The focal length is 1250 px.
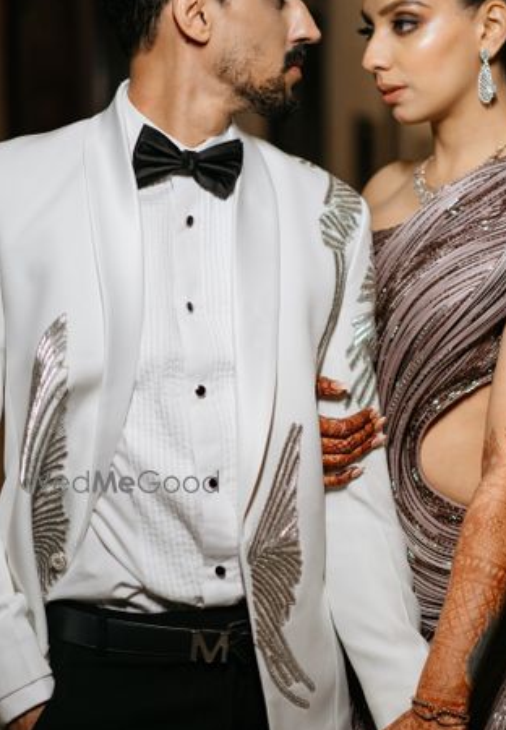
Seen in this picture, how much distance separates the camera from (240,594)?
1717 mm

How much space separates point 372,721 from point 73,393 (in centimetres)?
73

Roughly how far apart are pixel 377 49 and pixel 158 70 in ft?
1.47

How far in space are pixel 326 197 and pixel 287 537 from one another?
507 millimetres

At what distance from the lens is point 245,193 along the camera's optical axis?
1.77 metres

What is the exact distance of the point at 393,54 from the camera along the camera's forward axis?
204 cm

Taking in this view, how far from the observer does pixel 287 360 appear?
1.71 meters

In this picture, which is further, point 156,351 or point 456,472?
point 456,472

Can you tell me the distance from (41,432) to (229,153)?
0.47 m

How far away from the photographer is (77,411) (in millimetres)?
1661

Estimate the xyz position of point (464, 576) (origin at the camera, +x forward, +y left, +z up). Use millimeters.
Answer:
(1786, -300, -300)

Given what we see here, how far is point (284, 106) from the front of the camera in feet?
5.92

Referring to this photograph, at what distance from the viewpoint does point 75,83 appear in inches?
198

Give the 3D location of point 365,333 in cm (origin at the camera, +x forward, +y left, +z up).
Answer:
(182, -16, 5)

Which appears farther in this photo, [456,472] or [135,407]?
[456,472]

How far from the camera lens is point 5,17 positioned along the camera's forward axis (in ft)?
14.6

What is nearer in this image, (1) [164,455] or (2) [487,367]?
(1) [164,455]

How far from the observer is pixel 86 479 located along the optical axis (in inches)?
65.4

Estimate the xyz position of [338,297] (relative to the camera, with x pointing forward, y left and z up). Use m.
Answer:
(1.79, -0.12, 0.10)

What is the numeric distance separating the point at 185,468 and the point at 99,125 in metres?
0.50

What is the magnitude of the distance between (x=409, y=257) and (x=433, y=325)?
0.15m
